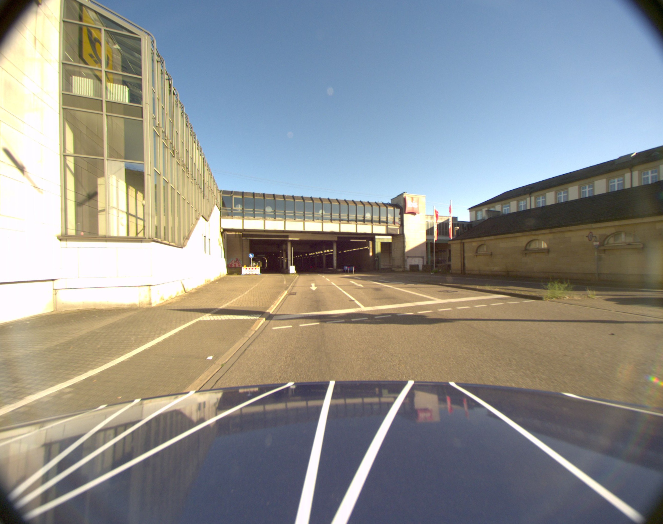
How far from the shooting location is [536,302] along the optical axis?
8250 millimetres

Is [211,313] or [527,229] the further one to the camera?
[527,229]

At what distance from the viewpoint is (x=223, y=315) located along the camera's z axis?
761 cm

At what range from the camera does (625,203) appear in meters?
14.2

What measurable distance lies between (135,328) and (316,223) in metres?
25.1

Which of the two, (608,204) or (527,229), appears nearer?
(608,204)

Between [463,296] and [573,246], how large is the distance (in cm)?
1213

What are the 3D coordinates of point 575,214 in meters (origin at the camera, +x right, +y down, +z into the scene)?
(16.99, -3.50, 16.27)

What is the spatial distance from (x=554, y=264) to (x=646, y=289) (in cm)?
524

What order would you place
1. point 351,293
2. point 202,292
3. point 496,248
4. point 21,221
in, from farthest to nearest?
point 496,248 → point 202,292 → point 351,293 → point 21,221

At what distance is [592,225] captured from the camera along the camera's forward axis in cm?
1455

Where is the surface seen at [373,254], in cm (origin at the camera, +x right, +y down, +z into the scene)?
(706, -181, 4082)

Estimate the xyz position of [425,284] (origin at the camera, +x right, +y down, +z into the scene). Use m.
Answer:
(6.11, 1.34, 15.29)

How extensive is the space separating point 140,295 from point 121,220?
16.7ft

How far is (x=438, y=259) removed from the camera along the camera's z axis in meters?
53.1

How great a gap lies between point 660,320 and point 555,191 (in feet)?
149

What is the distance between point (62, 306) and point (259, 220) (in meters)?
21.3

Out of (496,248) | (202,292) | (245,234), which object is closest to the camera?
(202,292)

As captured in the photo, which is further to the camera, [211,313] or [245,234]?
[245,234]

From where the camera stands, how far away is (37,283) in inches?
259

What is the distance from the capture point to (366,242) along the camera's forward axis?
138 feet

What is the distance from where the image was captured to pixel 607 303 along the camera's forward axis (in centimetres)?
811

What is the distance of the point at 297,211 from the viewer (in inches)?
1235
